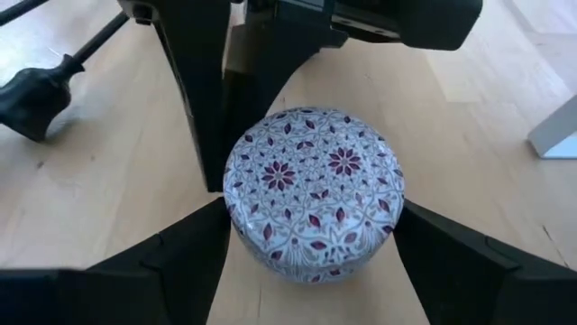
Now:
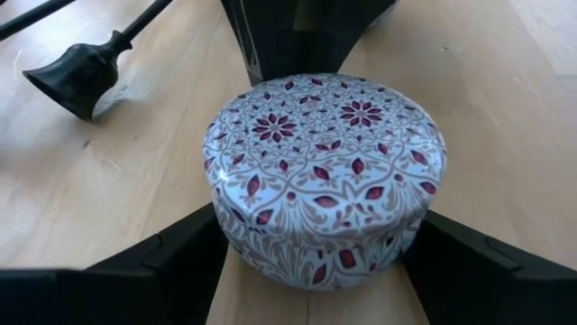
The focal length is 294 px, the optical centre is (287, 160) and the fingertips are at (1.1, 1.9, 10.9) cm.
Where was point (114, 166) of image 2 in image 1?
[72, 187]
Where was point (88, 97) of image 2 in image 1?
[40, 119]
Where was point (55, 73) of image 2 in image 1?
[5, 98]
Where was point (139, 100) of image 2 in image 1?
[92, 120]
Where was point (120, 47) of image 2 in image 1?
[71, 70]
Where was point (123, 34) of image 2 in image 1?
[75, 58]
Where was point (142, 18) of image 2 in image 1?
[92, 43]
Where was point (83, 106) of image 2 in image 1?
[35, 129]
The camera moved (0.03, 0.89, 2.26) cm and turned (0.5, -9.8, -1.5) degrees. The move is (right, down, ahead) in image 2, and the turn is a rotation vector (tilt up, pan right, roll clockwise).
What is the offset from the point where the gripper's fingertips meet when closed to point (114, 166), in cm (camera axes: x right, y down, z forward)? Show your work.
Match in image 1: (72, 187)
Lens distortion: small
Corrected for the turn = (72, 187) rotated by (-0.5, 9.8, 1.5) degrees = (141, 182)
Parallax in x = 141 - 114 = 27 px
Pixels from centre = 141 - 287 = -146 px
Depth = (focal length · move right - pixels from centre · move ahead) / parallax = (294 · 0.03 - (-146) · 2.26) / 27 = (8.82 - (-329.96)) / 27 = 338.78 / 27 = 12.5 cm
Right of the camera = (x - centre x) · depth / focal length = (114 - 287) · 12.5 / 294 = -7.4 cm
Down from the camera = (y - centre y) · depth / focal length = (166 - 160) · 12.5 / 294 = 0.3 cm
Offset = (right, down, depth) - fingertips = (-7.4, 0.3, 12.5) - (1.1, 1.9, 10.9) = (-8.5, -1.6, 1.6) cm
Would closing now pinch that exact spot? no
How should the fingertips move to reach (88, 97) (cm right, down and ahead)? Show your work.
Match in image 1: (40, 119)
Lens distortion: small
Corrected for the turn = (40, 119) rotated by (-0.5, 9.8, 1.5) degrees = (117, 121)
Parallax in x = 117 - 88 = 29 px
Pixels from centre = 117 - 287 = -170 px
Depth = (focal length · move right - pixels from centre · move ahead) / parallax = (294 · 0.03 - (-170) · 2.26) / 29 = (8.82 - (-384.2)) / 29 = 393.02 / 29 = 13.6 cm
Right of the camera = (x - centre x) · depth / focal length = (88 - 287) · 13.6 / 294 = -9.2 cm
Down from the camera = (y - centre y) · depth / focal length = (97 - 160) · 13.6 / 294 = -2.9 cm
Offset = (right, down, depth) - fingertips = (-9.2, -2.9, 13.6) - (1.1, 1.9, 10.9) = (-10.3, -4.8, 2.7) cm
Would closing now pinch that exact spot? no
